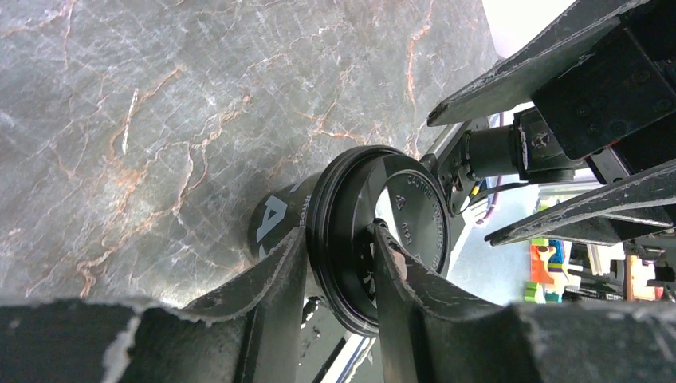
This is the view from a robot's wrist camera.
Prompt: What's the depth of pixel (635, 152) in this frame? I need it in centimetres.
Response: 17.0 centimetres.

Prompt: What distance is pixel (90, 232) from the camera at? I need it in centimetres.
Response: 15.8 centimetres.

Prompt: Am I right that pixel (266, 215) is closer to the camera than pixel (374, 113), or not? Write 1 for yes and 0 for no.
Response: 1

Prompt: How long would a straight line from pixel (90, 232) to pixel (266, 215) be? I need it in centimetres.
Response: 8.6 centimetres.

Prompt: Depth-wise, pixel (651, 31) or pixel (594, 141): which comes first?
Response: Pixel (651, 31).

Prompt: What is the depth value of pixel (323, 256)? I need it in centimetres.
Response: 13.4 centimetres.

Prompt: How far would I have to move to get from pixel (323, 256) to pixel (651, 31) in a straight line? I need it in centimetres.
Response: 16.9 centimetres.

